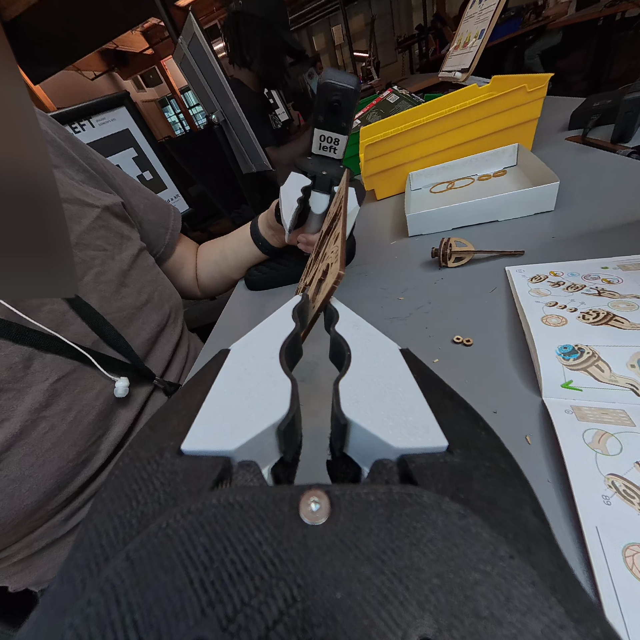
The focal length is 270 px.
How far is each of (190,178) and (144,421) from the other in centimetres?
217.9

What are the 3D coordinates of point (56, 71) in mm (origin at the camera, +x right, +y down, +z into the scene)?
(-3914, -3696, 3988)

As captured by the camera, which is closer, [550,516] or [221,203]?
[550,516]

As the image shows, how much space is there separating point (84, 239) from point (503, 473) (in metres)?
0.399

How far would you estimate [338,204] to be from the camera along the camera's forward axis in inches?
6.71

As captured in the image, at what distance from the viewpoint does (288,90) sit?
3.733 ft

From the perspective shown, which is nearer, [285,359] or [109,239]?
[285,359]

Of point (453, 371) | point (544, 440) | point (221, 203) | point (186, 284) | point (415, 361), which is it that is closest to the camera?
point (415, 361)

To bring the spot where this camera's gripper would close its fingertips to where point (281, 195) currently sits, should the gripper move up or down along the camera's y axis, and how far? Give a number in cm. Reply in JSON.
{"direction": "up", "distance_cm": 10.8}

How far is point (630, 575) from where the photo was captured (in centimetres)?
11.3

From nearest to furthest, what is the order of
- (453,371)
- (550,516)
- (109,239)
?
(550,516) → (453,371) → (109,239)

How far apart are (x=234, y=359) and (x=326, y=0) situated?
716.5 cm

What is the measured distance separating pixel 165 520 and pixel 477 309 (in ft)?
0.889

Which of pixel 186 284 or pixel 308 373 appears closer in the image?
pixel 308 373

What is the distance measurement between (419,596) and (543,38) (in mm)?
4404

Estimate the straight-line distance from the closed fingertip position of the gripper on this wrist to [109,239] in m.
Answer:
0.314

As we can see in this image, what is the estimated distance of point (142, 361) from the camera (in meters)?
0.309

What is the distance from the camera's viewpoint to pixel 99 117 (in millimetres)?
637

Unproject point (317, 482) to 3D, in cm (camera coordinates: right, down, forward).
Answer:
(-0.2, 11.2, 18.6)

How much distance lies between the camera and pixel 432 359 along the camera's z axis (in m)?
0.228

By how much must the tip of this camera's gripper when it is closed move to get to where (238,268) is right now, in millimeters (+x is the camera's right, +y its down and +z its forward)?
(-137, -75, 304)

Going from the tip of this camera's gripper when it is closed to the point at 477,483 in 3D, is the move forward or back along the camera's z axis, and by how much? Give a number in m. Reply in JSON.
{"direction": "back", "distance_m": 0.096}

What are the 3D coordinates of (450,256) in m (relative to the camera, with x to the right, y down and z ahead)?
(0.149, -0.072, 0.306)

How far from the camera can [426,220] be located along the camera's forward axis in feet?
1.203

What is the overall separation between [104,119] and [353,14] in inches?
253.85

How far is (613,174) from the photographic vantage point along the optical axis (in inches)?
13.33

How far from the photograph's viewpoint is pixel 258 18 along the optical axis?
73.3cm
